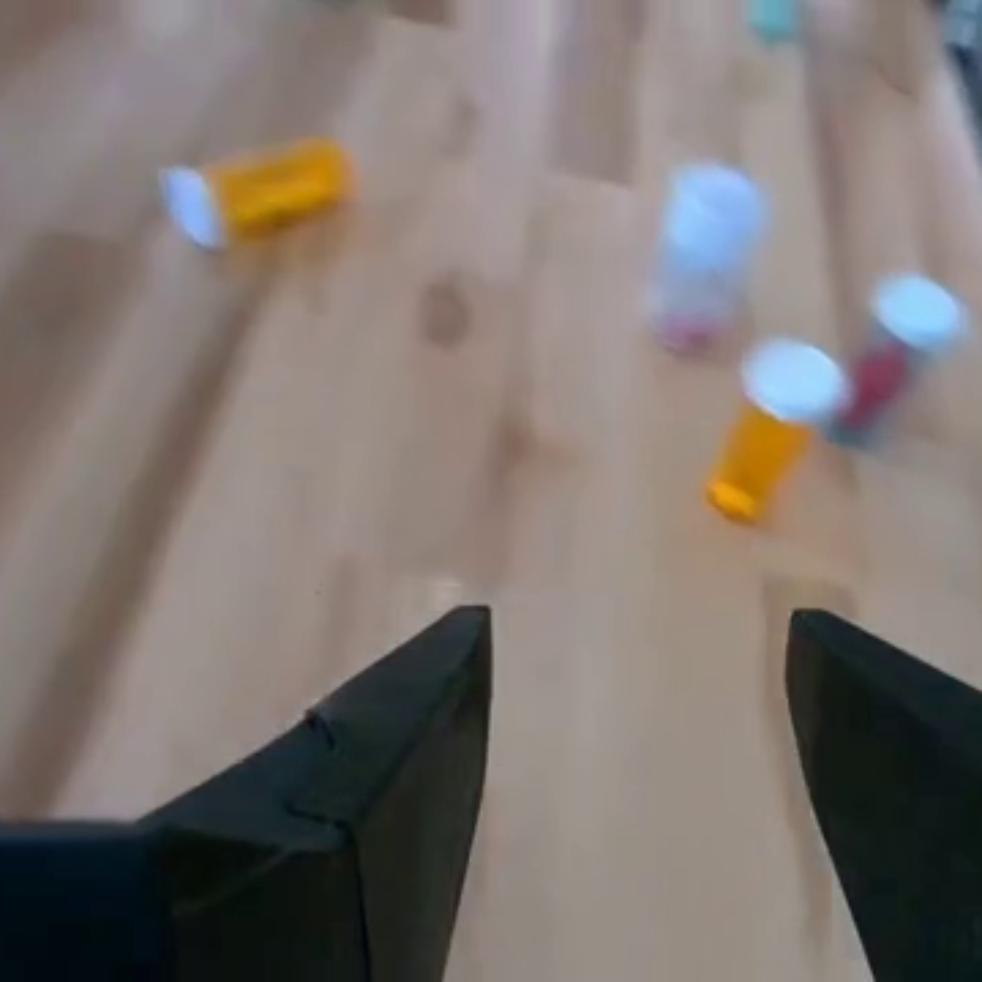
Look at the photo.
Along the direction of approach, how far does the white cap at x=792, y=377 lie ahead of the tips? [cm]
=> 15.6 cm
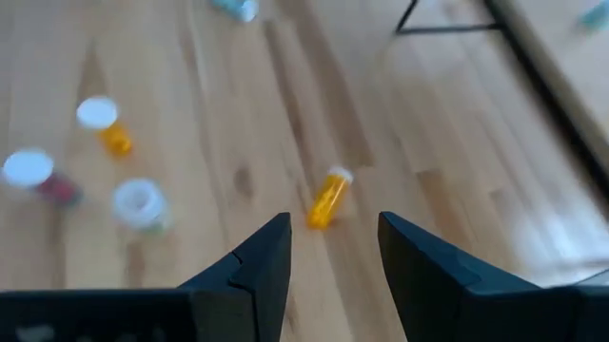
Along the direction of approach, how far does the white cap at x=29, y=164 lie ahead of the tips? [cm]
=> 11.0 cm
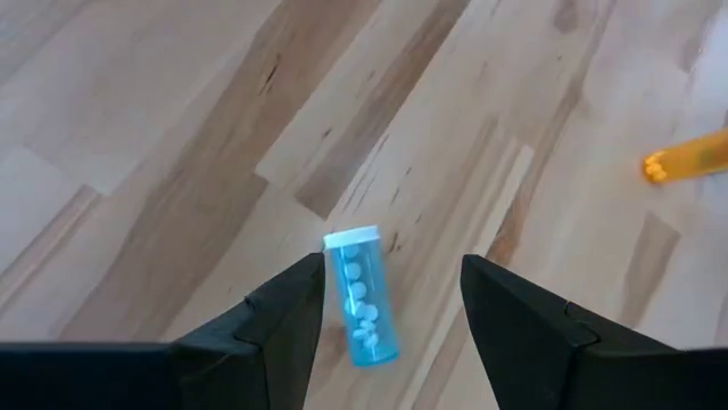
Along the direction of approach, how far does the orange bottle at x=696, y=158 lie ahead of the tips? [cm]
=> 12.9 cm
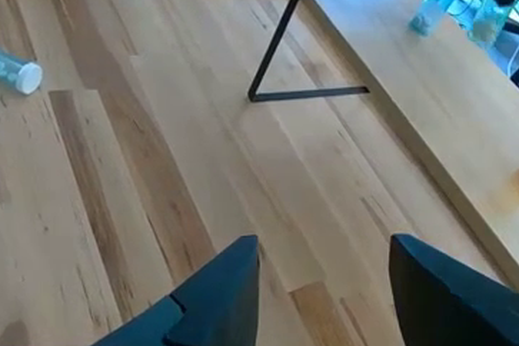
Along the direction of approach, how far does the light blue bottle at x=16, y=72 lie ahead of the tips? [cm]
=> 30.5 cm
